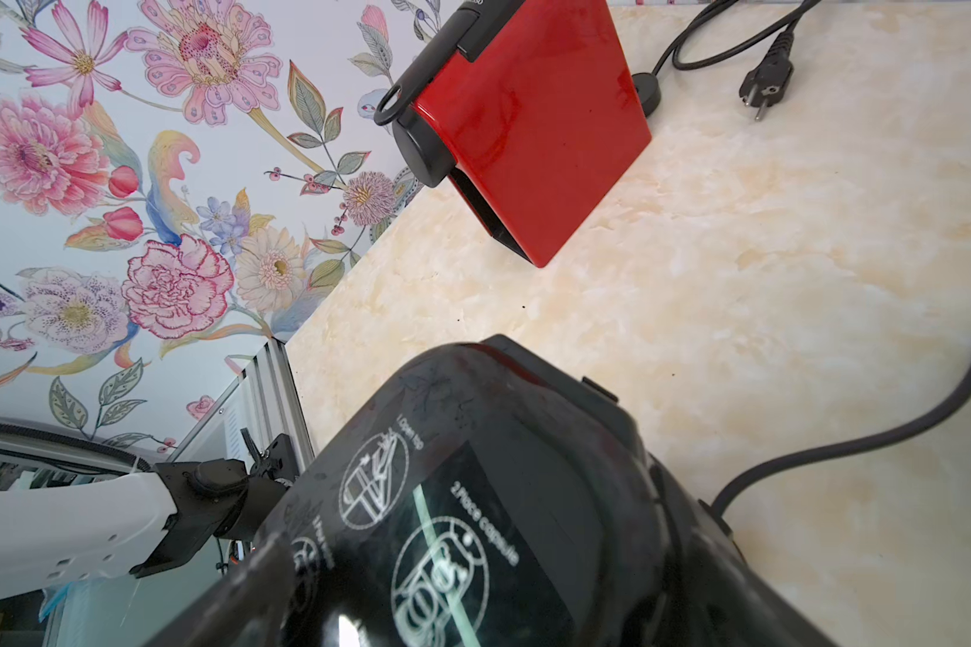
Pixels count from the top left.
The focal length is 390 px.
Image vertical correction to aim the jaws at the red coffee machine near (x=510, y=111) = Up
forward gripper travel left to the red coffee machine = 31.8 cm
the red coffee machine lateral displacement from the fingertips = 1.6 cm to the right
